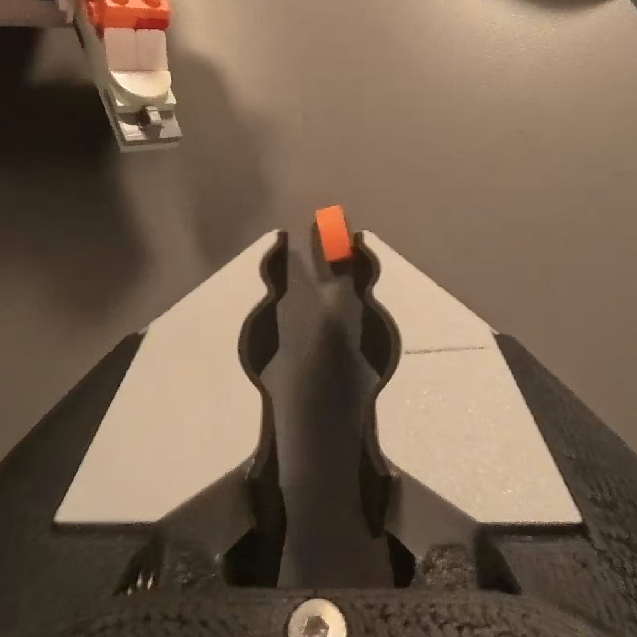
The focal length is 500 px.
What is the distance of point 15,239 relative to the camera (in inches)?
6.55

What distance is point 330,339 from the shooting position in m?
0.153

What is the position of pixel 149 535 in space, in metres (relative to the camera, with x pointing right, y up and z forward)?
(-0.021, -0.027, 0.066)

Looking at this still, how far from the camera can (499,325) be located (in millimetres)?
148

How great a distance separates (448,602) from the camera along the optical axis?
54 mm

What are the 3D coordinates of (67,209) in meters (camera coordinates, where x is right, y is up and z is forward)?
(-0.083, 0.037, 0.166)

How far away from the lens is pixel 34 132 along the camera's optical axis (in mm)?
169

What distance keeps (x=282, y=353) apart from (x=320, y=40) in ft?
0.344

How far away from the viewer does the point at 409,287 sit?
0.108 m

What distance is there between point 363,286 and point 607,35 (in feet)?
0.385

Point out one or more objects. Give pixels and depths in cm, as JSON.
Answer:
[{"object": "orange stud", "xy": [333, 234], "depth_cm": 14.8}, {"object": "counter", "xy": [437, 136], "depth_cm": 15.5}]

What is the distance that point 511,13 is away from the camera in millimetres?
156

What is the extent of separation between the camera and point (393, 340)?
0.095 m
